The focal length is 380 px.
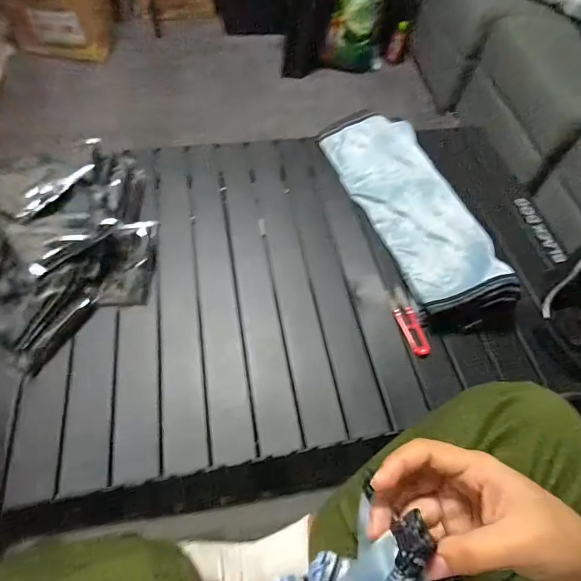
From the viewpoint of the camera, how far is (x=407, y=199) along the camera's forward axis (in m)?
0.678

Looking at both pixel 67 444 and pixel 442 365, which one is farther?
pixel 442 365

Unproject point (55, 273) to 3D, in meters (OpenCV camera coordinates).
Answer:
(-0.317, -0.024, 0.513)

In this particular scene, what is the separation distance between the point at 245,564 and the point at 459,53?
173.8 centimetres

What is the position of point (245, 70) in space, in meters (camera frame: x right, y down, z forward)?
(-0.211, -1.028, 1.778)

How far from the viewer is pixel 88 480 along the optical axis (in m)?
0.446

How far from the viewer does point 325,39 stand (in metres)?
1.604

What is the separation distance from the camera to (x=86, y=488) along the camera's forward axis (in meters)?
0.442

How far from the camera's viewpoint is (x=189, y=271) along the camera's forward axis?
0.599m

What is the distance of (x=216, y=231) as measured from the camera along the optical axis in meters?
0.647

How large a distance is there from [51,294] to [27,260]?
2.39 inches

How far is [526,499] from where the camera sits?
0.746 ft

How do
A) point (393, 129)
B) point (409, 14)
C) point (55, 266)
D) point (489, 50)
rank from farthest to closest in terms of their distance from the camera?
1. point (409, 14)
2. point (489, 50)
3. point (393, 129)
4. point (55, 266)

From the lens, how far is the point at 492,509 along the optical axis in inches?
8.83

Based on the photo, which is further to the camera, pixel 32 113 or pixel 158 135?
pixel 158 135

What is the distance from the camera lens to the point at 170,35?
5.874 ft

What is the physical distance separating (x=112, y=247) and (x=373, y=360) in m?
0.425

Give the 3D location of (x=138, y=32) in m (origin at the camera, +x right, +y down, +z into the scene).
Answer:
(-0.681, -1.159, 1.712)

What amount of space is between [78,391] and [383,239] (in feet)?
1.677

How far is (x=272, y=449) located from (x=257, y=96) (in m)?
1.774

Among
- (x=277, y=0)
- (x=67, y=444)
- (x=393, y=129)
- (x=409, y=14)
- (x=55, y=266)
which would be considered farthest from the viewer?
(x=409, y=14)

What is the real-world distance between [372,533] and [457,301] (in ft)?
1.228

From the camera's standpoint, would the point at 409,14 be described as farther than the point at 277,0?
Yes
